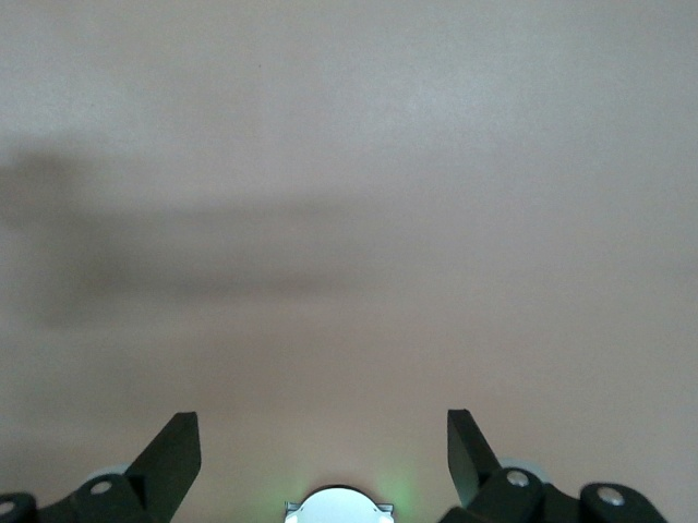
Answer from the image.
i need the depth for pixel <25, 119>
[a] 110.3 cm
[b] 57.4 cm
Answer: [b]
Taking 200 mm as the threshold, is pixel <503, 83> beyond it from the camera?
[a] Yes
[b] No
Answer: [a]
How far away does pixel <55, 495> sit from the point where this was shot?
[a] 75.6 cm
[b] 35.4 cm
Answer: [a]
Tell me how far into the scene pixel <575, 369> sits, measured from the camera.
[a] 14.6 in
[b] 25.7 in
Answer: [b]
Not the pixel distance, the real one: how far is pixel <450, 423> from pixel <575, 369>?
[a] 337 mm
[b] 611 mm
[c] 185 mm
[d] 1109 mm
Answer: [b]
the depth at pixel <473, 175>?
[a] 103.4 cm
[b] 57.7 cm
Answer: [b]
